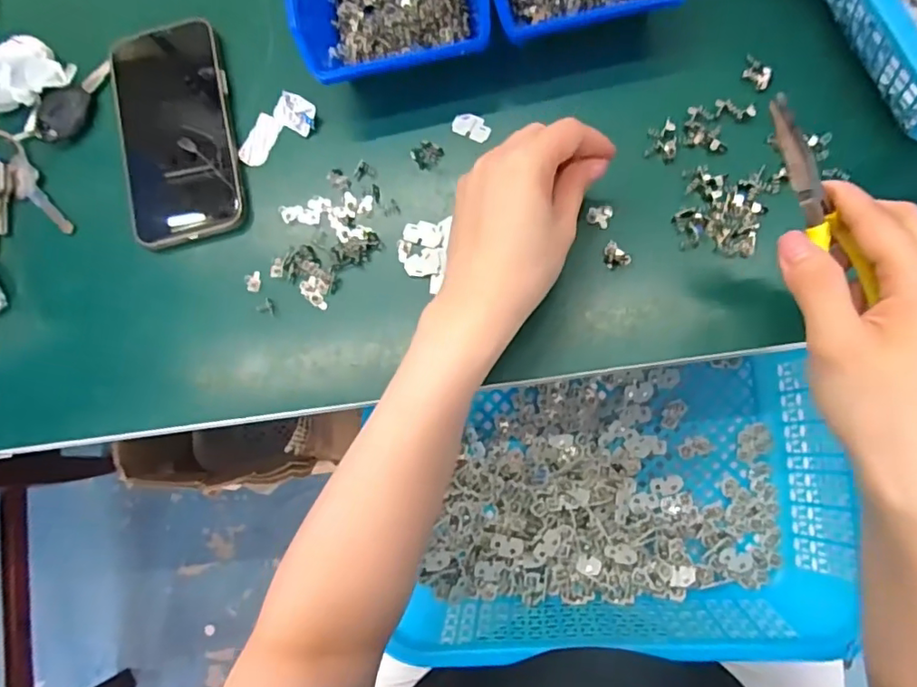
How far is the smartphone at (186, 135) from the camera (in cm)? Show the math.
Edge pixels: (163, 26), (196, 240)
Actual size parallel to the image plane ≈ 15.1 cm
Size in the image = √((196 - 163)² + (240 - 26)²) = 217 px
Focal length ≈ 570 px
Distance from the camera = focal length · actual size / size in the image = 570 · 15.1 / 217 = 39.7 cm
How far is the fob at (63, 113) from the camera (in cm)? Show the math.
Edge pixels: (64, 86), (63, 143)
Actual size parallel to the image plane ≈ 4.1 cm
Size in the image = √((64 - 63)² + (143 - 86)²) = 57 px
Distance from the camera = focal length · actual size / size in the image = 570 · 4.1 / 57 = 41.0 cm
